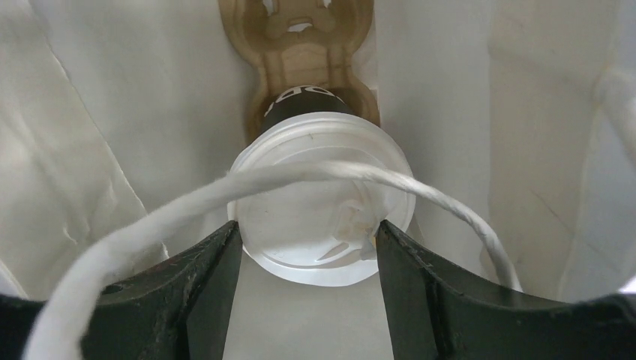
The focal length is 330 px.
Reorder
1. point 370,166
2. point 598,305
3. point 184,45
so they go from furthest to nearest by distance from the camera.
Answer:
point 184,45 → point 370,166 → point 598,305

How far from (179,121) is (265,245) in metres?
0.166

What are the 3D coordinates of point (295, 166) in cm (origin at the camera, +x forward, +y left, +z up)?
(13.1, 0.9, 0.6)

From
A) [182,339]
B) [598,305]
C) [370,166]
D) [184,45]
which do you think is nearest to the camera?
[598,305]

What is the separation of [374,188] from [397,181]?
1.0 cm

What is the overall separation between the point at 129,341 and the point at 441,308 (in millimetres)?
64

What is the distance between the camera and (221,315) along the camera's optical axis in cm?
11.3

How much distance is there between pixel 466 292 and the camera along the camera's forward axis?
0.072 metres

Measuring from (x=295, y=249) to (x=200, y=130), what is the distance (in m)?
0.163

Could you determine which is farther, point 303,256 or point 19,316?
point 303,256

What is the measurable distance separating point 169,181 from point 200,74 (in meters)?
0.095

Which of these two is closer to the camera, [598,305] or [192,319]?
[598,305]

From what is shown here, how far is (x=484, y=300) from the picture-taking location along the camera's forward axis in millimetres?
64

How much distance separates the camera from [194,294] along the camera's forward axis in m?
0.087

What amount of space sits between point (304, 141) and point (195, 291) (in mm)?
68

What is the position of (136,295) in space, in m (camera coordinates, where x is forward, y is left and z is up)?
(0.067, 0.038, -0.023)

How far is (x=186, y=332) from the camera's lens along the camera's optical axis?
0.267ft

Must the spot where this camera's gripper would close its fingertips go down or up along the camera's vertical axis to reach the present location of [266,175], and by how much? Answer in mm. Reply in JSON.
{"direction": "up", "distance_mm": 23}

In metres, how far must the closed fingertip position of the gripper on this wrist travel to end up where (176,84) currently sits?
0.175

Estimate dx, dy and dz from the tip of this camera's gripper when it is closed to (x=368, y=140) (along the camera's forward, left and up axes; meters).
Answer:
(-0.017, -0.024, 0.037)

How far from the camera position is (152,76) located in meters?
0.242

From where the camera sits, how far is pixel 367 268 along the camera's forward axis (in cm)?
15.4

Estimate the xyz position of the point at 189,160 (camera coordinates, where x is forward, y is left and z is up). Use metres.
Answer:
(0.274, 0.109, 0.018)

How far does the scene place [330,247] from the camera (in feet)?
0.483

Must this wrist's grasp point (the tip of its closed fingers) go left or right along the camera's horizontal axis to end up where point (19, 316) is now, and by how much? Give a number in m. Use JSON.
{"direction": "left", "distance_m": 0.033}

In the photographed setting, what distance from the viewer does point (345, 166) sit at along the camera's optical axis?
0.133 meters

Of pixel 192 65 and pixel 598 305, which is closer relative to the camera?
pixel 598 305
